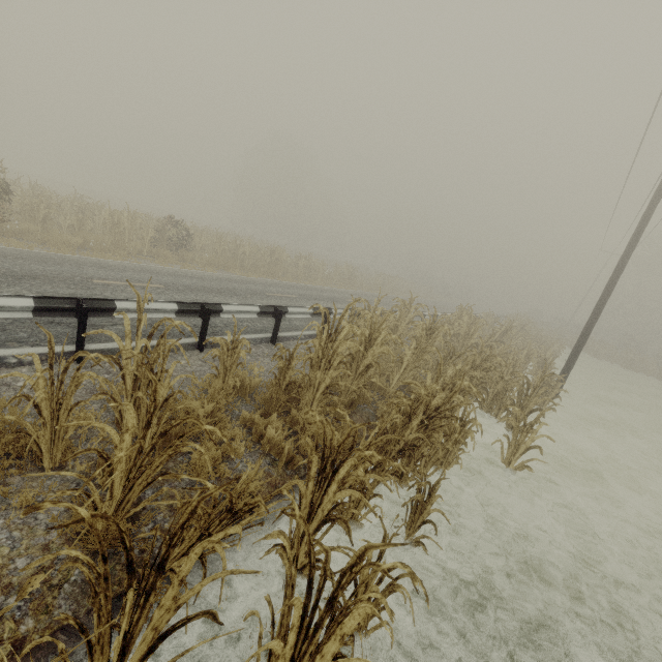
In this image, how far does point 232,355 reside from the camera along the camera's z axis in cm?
473

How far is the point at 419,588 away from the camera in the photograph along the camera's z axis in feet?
11.8

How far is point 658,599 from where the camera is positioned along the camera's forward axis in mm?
4539

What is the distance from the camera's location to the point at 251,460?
4.06 m

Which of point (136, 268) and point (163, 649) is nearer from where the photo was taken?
point (163, 649)

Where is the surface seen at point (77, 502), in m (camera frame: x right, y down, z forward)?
(-2.21, 1.49, 2.88)

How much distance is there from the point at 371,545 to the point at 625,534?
23.2 feet

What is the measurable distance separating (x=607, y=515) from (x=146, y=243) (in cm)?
1798

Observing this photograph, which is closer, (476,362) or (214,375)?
(214,375)

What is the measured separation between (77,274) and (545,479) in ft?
38.7

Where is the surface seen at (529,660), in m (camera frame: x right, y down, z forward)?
(1.93, 3.21, 3.23)

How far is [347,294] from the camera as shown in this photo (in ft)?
67.2

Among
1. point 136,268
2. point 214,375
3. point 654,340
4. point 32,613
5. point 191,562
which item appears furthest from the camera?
point 654,340

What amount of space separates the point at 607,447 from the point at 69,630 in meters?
12.7

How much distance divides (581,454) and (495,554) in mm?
6166

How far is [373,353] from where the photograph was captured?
5691mm

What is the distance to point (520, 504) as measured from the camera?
5.71 metres

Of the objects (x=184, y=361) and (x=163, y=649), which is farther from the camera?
(x=184, y=361)

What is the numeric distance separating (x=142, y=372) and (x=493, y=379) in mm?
8097

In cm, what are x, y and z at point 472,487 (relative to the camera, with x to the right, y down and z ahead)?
(245, 272, 574)

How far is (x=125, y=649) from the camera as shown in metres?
1.75

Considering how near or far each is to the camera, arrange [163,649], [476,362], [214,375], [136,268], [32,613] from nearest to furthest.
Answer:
[32,613] < [163,649] < [214,375] < [476,362] < [136,268]
